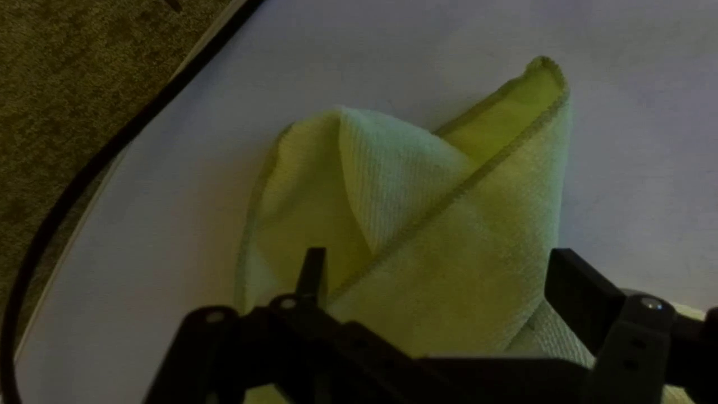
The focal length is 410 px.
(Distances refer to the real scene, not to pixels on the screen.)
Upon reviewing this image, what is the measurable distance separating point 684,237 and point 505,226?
0.134m

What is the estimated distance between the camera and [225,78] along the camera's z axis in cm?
20.2

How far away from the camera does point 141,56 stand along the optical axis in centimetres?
87.5

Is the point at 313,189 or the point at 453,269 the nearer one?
the point at 453,269

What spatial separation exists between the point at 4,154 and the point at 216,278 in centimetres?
95.8

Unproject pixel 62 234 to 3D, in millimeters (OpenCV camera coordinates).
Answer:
(-139, 14, 193)

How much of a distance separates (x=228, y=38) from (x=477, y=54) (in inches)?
4.92

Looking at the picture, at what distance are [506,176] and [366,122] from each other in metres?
0.065

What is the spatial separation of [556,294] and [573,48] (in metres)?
0.138

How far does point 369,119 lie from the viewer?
181 millimetres

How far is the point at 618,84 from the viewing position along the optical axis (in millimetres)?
221

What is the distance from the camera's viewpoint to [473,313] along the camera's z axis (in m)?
0.180

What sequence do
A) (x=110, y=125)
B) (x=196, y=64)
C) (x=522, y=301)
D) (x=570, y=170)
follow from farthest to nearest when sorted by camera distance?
(x=110, y=125) → (x=570, y=170) → (x=196, y=64) → (x=522, y=301)

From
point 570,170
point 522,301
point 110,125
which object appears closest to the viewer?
point 522,301

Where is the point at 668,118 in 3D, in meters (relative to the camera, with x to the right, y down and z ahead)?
(0.169, -0.047, 0.226)

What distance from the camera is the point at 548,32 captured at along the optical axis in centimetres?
21.5

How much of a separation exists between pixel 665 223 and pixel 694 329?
0.146 meters

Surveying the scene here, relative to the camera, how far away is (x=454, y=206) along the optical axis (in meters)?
0.179

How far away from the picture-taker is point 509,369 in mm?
91

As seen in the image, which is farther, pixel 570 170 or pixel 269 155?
pixel 570 170

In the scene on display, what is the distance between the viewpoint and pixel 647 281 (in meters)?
0.234

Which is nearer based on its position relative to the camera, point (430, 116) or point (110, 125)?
point (430, 116)

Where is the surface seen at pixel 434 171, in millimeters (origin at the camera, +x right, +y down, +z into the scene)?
(33, -14, 183)
